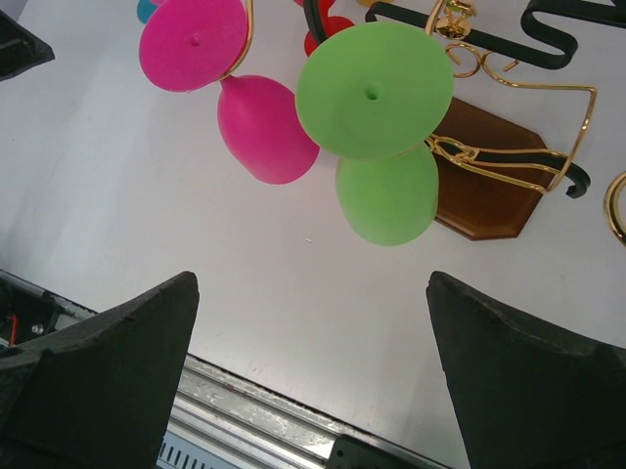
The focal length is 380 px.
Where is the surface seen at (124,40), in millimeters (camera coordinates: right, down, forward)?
(-306, -310, 604)

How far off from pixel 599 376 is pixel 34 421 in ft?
0.30

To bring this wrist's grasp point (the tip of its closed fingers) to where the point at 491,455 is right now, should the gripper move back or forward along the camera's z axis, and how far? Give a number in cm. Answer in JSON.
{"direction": "back", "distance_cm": 5.2}

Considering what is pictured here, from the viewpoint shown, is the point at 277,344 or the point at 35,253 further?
the point at 35,253

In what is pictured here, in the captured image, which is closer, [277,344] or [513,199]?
[513,199]

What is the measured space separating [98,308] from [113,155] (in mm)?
222

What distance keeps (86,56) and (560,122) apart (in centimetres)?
69.7

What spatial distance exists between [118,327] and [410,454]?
0.39m

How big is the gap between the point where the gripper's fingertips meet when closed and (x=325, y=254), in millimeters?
306

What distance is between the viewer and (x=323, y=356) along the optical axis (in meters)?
0.43

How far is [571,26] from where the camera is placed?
1.454 feet

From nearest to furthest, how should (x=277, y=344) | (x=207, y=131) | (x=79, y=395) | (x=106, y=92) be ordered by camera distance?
(x=79, y=395) < (x=277, y=344) < (x=207, y=131) < (x=106, y=92)

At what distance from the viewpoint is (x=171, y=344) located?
0.12m

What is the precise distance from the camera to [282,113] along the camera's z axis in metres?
0.31

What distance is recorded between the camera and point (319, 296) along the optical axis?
0.45 m

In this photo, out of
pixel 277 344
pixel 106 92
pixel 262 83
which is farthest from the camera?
pixel 106 92

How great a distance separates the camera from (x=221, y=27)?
0.764 ft

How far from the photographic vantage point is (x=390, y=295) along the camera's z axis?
0.43 meters

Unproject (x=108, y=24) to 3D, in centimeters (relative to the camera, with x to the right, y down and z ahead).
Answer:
(-34.1, -34.4, 62.0)

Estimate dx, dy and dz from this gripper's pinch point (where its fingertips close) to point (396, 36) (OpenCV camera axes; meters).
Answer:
(0.041, -0.113, 0.036)

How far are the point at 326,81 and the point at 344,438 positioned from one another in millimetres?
363

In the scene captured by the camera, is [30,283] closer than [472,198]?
No

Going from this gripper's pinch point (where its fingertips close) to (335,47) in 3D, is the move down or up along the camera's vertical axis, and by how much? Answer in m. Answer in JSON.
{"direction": "up", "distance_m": 0.112}

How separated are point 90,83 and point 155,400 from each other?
25.66 inches

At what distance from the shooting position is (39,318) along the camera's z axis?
0.52 metres

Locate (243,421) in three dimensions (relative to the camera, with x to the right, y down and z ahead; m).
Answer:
(-0.084, 0.215, 0.436)

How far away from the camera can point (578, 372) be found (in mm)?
65
